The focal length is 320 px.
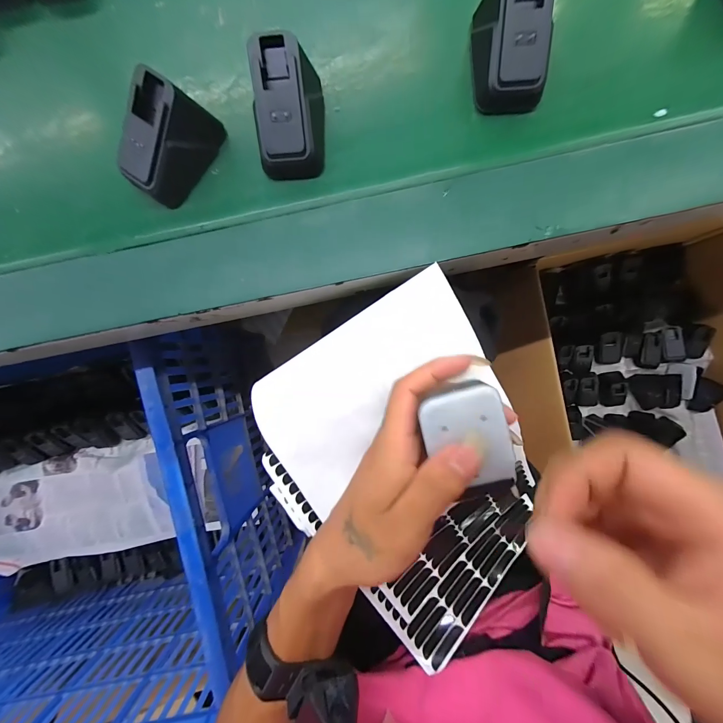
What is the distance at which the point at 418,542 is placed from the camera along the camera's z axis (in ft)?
0.548

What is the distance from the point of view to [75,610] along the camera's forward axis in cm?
59.4

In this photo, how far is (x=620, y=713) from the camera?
20.6 cm

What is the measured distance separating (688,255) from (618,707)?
0.742 metres

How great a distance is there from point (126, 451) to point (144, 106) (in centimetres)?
55.0

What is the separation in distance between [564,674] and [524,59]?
414 millimetres

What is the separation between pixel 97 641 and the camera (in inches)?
19.53

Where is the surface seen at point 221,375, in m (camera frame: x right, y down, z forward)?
(-0.211, 0.021, 0.482)

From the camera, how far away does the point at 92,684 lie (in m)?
0.415

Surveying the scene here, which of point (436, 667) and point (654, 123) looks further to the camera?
point (436, 667)

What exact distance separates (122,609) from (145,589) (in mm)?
38

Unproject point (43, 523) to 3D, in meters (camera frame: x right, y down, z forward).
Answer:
(-0.550, 0.281, 0.555)

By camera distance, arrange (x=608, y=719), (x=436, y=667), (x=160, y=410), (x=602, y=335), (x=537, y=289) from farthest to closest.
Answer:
(x=602, y=335) > (x=537, y=289) > (x=160, y=410) > (x=436, y=667) > (x=608, y=719)

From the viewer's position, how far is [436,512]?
0.165m

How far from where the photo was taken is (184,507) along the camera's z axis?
315mm

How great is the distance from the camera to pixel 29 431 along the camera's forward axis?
527 millimetres

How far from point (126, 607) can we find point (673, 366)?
3.656ft

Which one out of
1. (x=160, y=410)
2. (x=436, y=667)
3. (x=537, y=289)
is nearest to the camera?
(x=436, y=667)

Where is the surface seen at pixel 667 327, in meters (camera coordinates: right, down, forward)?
(0.594, -0.066, 0.621)

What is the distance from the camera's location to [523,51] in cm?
19.0

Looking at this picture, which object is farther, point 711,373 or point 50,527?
point 711,373

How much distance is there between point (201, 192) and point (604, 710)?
44.2 cm

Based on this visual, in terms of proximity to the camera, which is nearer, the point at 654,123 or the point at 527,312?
the point at 654,123
